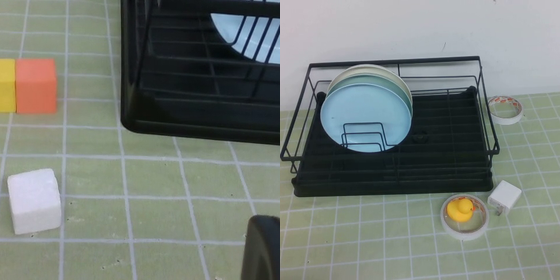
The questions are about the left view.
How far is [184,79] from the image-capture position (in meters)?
0.493

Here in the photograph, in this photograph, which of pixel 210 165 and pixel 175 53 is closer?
pixel 210 165

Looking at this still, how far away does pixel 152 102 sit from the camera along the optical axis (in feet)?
1.415

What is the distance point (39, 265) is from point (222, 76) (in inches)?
10.67

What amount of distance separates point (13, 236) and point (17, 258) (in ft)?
0.063

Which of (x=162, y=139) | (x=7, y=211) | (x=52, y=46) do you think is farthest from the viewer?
(x=52, y=46)

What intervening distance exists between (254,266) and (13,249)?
0.256 metres

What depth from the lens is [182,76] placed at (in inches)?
19.51

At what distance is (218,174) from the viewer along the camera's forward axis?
418 mm

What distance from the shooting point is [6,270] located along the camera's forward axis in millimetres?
320

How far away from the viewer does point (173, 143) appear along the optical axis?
17.36 inches

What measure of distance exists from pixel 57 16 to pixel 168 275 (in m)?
0.381

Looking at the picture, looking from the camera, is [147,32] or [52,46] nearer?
[147,32]

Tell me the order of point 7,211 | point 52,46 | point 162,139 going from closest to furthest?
point 7,211 → point 162,139 → point 52,46

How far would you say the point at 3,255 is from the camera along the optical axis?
1.077ft

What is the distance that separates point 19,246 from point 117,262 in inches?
2.75

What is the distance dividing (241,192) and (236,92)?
117 millimetres

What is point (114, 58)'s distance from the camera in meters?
0.538

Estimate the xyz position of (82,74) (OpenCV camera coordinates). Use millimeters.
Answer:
(-61, -70, 506)

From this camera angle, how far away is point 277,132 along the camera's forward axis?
1.486ft

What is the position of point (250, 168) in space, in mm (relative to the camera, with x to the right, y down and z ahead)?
(95, 24, 429)

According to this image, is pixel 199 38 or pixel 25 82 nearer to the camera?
pixel 25 82

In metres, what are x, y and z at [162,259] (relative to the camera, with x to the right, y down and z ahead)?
(0.015, 0.085, 0.345)
